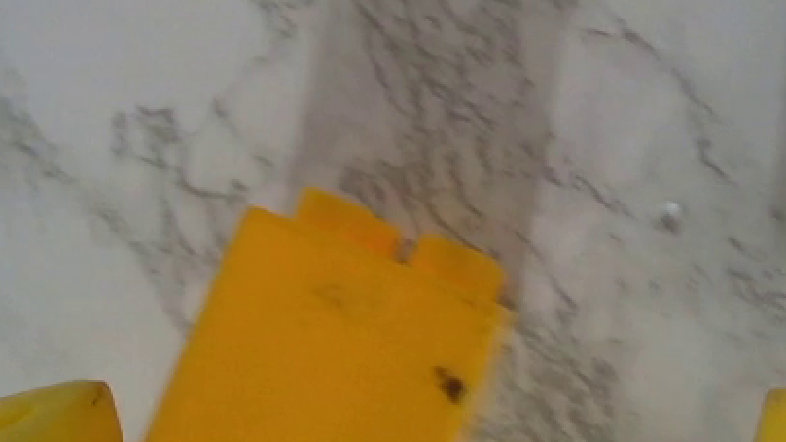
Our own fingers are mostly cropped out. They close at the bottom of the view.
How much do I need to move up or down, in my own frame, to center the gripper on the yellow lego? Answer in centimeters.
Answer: up: 1.0
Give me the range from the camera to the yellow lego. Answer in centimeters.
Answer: 8.0
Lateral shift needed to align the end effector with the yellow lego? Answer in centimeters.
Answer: left: 1.4
